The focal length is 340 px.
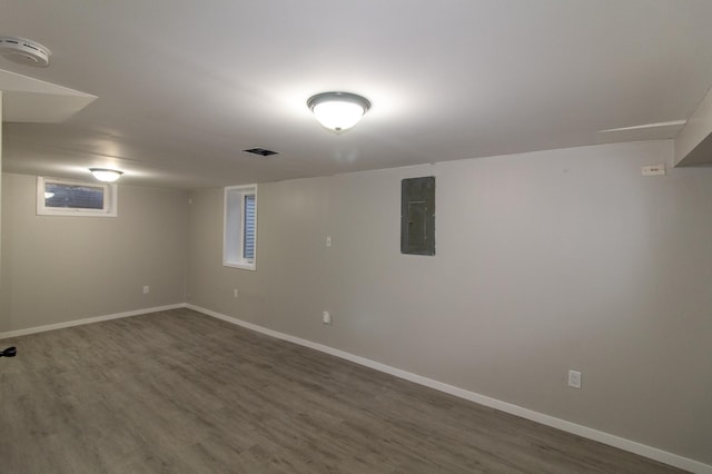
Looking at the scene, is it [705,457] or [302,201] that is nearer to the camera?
[705,457]

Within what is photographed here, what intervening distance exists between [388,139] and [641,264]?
2029 millimetres

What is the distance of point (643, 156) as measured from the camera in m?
2.45

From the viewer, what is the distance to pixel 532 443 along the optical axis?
8.31ft

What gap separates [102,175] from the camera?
418 cm

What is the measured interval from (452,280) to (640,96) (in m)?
2.03

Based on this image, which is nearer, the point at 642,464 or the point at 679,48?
the point at 679,48

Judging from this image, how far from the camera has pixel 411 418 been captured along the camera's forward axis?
9.31ft

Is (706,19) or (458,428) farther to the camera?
(458,428)

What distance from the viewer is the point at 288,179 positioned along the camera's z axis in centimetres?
475

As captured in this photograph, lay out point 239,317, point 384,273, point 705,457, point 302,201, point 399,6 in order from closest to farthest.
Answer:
point 399,6, point 705,457, point 384,273, point 302,201, point 239,317

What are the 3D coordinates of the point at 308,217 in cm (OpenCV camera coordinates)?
(-63, -26, 453)

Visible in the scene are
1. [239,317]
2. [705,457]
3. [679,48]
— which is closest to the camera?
[679,48]

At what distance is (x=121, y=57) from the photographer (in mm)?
1380

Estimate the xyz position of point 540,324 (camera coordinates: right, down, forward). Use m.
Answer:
(1.53, 0.73, 2.84)

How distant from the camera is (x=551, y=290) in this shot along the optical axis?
279 centimetres

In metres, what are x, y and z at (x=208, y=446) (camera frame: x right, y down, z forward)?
(-1.05, 1.49, 2.43)

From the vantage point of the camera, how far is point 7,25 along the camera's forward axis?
1.15m

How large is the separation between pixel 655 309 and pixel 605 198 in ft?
2.80

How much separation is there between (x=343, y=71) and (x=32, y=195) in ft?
18.3

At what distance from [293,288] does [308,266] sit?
0.44 metres

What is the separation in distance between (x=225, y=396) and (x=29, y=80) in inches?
107

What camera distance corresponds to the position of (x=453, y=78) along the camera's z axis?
1.53 m
